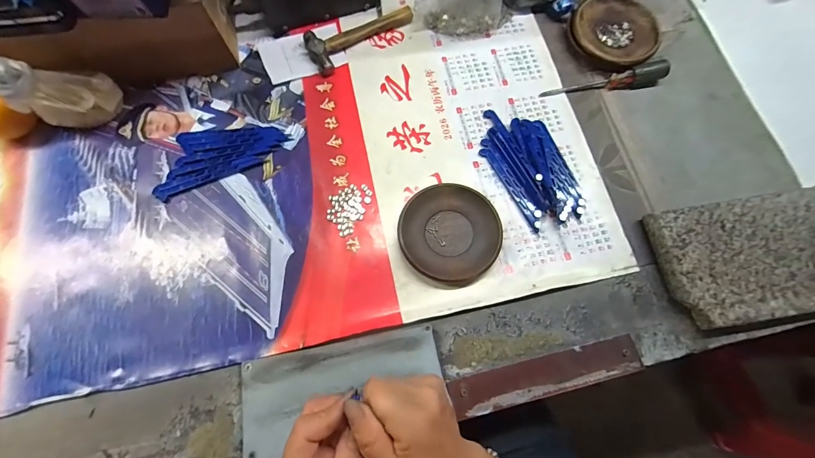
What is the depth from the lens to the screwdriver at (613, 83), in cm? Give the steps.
Edges: (541, 97), (669, 61)
Physical size across the line of sight ~ 17.7 cm
Apparent size = sqrt((669 - 541)**2 + (97 - 61)**2) = 133 px
Focal length ~ 340 px
Depth = focal length * physical size / apparent size = 340 * 17.7 / 133 = 45.2 cm
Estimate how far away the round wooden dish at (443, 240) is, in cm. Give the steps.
Edges: (397, 234), (503, 234)
Physical size across the line of sight ~ 12.2 cm
Apparent size = 503 - 397 = 106 px
Depth = focal length * physical size / apparent size = 340 * 12.2 / 106 = 39.1 cm
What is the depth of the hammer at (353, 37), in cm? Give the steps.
Edges: (304, 47), (412, 20)
Physical size across the line of sight ~ 15.1 cm
Apparent size = sqrt((412 - 304)**2 + (47 - 20)**2) = 111 px
Depth = focal length * physical size / apparent size = 340 * 15.1 / 111 = 46.3 cm
